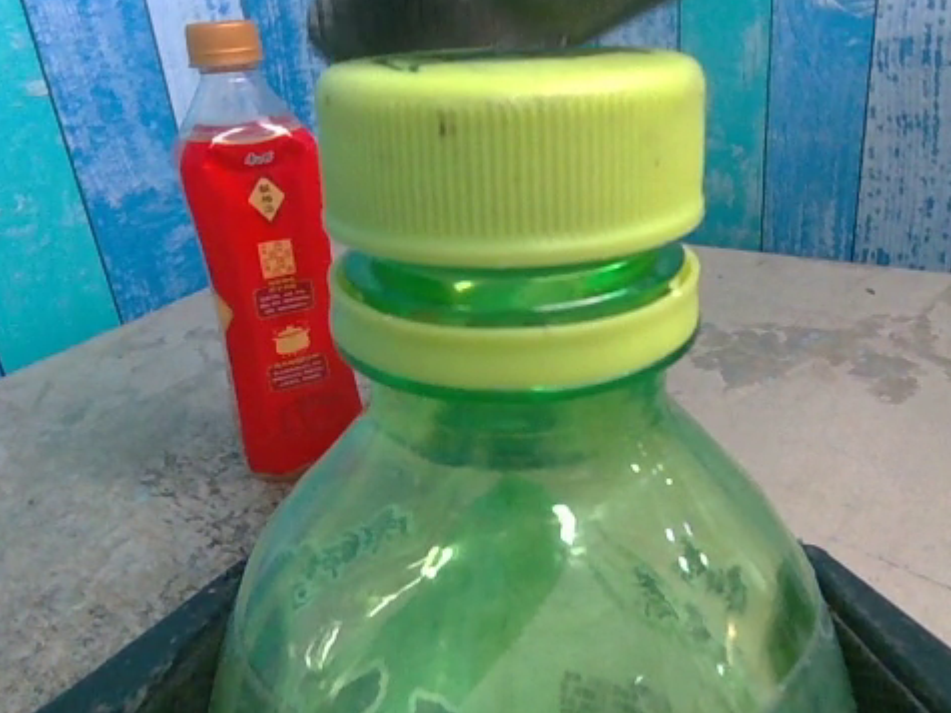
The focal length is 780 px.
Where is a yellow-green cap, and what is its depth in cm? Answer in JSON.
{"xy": [463, 159], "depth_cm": 5.7}
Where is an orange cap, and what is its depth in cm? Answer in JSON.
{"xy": [223, 45], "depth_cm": 33.0}
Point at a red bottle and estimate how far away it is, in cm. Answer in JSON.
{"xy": [249, 159], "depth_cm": 33.9}
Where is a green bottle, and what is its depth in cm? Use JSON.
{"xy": [525, 591], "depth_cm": 6.4}
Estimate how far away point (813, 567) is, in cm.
8.5
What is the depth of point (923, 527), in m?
0.338
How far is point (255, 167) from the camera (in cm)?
34.2
